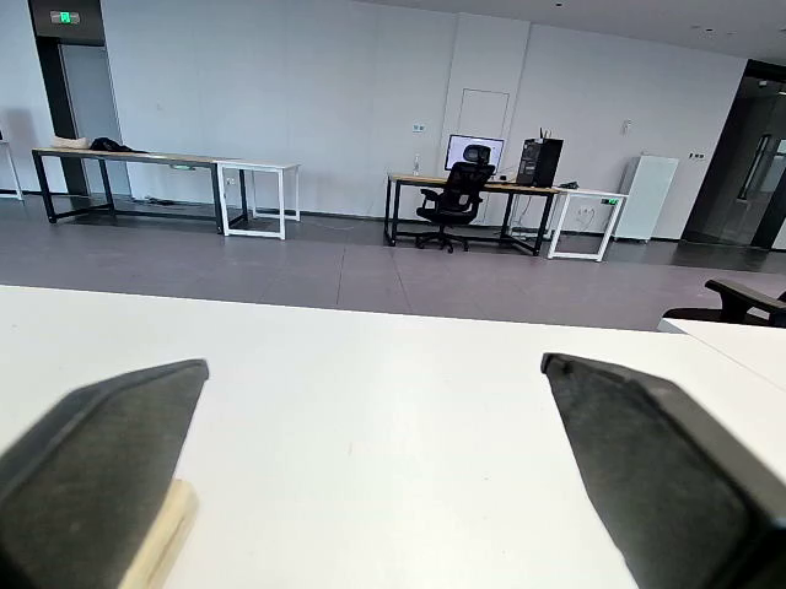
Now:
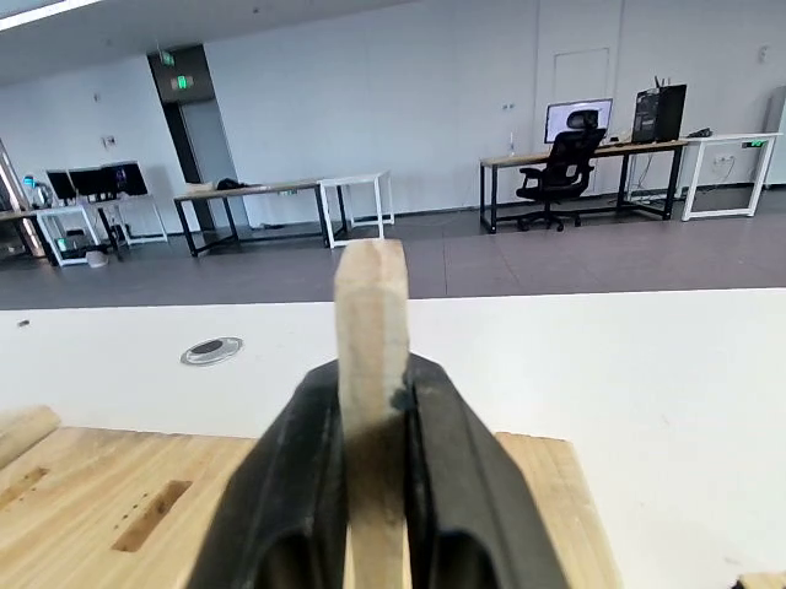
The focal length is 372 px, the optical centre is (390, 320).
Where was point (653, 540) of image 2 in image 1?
out of view
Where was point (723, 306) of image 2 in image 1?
[474, 347]
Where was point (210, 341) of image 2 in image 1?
out of view
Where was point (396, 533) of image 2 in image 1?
out of view
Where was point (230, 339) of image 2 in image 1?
out of view
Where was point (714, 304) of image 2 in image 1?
[467, 345]
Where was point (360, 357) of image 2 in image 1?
moved
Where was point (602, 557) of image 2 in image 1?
out of view
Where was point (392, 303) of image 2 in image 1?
moved
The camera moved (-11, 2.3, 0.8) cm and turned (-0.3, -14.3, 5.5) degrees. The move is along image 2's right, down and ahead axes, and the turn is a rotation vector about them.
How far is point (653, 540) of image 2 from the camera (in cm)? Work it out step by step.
In image 1: out of view, so can't triangulate
Depth ≈ 14.7 cm
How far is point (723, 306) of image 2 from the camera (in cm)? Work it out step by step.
In image 1: (474, 347)
Lens distortion: small
Without the rotation = (474, 347) rotated by (0.3, 14.3, -5.5) degrees = (582, 334)
Parallax in x = 582 - 723 = -141 px
Pixels from centre = 582 - 390 = 192 px
Depth = (focal length * move right - pixels from centre * move ahead) / parallax = (372 * (-11) - 192 * 0.8) / (-141) = (-4092 - 153.6) / (-141) = -4245.6 / (-141) = 30.1 cm
